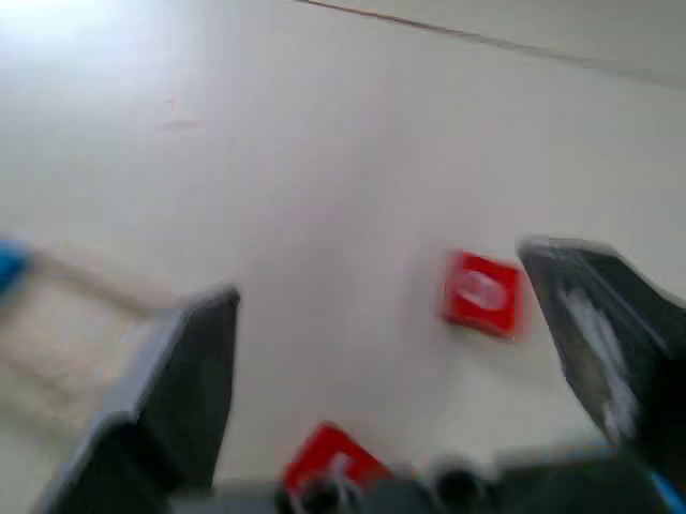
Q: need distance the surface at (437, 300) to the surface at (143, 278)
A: 5 in
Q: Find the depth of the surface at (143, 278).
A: 7 in
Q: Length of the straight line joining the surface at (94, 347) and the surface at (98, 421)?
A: 5 in
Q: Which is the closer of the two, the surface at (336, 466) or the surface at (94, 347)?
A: The surface at (336, 466)
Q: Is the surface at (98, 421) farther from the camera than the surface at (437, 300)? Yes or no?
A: No
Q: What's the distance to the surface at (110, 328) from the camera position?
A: 7 in
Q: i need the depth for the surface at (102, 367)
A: 6 in
